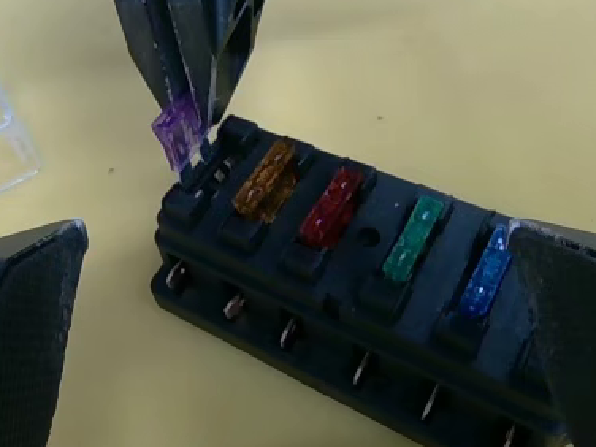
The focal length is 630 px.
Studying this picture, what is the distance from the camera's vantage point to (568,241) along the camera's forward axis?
0.294 feet

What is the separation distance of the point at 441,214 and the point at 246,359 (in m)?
0.06

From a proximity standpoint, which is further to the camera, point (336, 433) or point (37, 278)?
point (336, 433)

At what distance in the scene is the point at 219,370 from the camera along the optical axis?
0.15m

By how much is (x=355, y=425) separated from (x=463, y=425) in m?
0.02

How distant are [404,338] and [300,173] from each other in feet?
0.15

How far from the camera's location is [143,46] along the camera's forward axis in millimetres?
123

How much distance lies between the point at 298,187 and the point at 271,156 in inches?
0.40

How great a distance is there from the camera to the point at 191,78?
0.12 metres

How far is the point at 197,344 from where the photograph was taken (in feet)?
0.52

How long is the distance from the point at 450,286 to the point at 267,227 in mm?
41

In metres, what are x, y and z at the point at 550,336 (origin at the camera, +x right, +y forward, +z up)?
(0.036, 0.095, -0.016)

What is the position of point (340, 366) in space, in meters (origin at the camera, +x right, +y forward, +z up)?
(0.009, 0.143, -0.032)

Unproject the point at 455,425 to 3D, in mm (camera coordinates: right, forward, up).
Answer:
(32, 135, -42)

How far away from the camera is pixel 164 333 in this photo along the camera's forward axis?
0.16m

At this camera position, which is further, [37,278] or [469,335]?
[469,335]

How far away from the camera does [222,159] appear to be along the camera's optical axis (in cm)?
15.5

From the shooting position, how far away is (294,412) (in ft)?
0.49

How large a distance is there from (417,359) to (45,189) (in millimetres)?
117

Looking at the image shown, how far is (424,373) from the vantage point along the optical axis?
0.421ft
